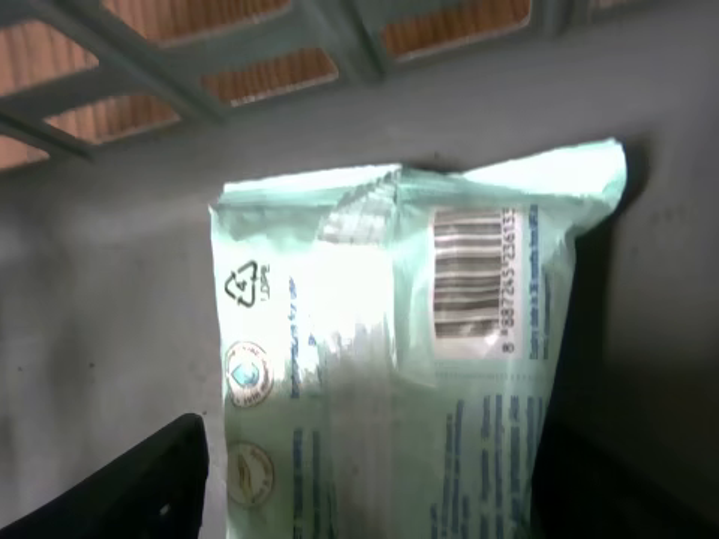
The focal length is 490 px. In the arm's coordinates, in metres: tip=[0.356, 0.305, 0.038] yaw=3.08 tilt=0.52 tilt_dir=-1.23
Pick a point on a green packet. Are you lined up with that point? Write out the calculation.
Green packet: pixel (394, 267)
Spot straight below the gripper: (361, 442)
Error right in the picture ~ 0.008 m
Error up in the picture ~ 0.034 m
Picture right, in the arm's axes = (cos(yaw), sin(yaw)) = (cos(3.08), sin(3.08)) = (-0.998, 0.062)
Picture up, in the arm's axes = (-sin(yaw), cos(yaw)) = (-0.062, -0.998)
Move = error right * picture right + error up * picture up = 0.008 * (-0.998, 0.062) + 0.034 * (-0.062, -0.998) = (-0.010, -0.033) m
Goal = tip + move = (0.356, 0.305) + (-0.010, -0.033) = (0.346, 0.272) m
Length of the move = sqrt((-0.010)**2 + (-0.033)**2) = 0.034 m
Lined up (within 0.02 m)? 0.034 >= 0.02, so no
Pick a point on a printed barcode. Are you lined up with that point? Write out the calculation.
Printed barcode: pixel (468, 231)
Spot straight below the gripper: (361, 442)
Error right in the picture ~ 0.021 m
Error up in the picture ~ 0.039 m
Picture right, in the arm's axes = (cos(yaw), sin(yaw)) = (cos(3.08), sin(3.08)) = (-0.998, 0.062)
Picture up, in the arm's axes = (-sin(yaw), cos(yaw)) = (-0.062, -0.998)
Move = error right * picture right + error up * picture up = 0.021 * (-0.998, 0.062) + 0.039 * (-0.062, -0.998) = (-0.023, -0.038) m
Goal = tip + move = (0.356, 0.305) + (-0.023, -0.038) = (0.333, 0.267) m
Length of the move = sqrt((-0.023)**2 + (-0.038)**2) = 0.044 m
Lined up (within 0.02 m)? 0.044 >= 0.02, so no
